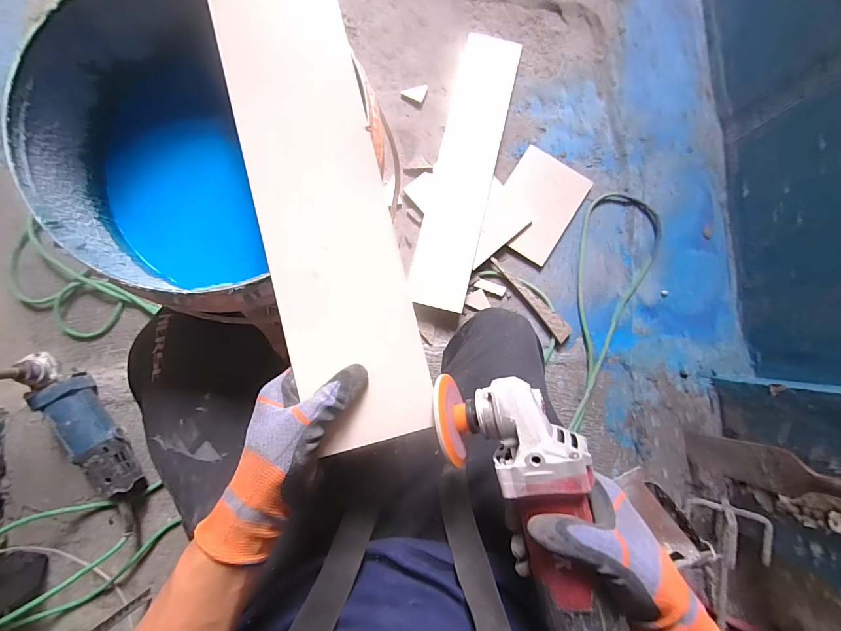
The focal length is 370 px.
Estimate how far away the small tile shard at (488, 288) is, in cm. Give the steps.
Opposite edges: (475, 281), (505, 293)
Real size ≈ 6.0 cm
Apparent size = √((505 − 475)² + (293 − 281)²) = 32 px
Depth = focal length × real size ÷ apparent size = 370 × 6.0 ÷ 32 = 69.4 cm
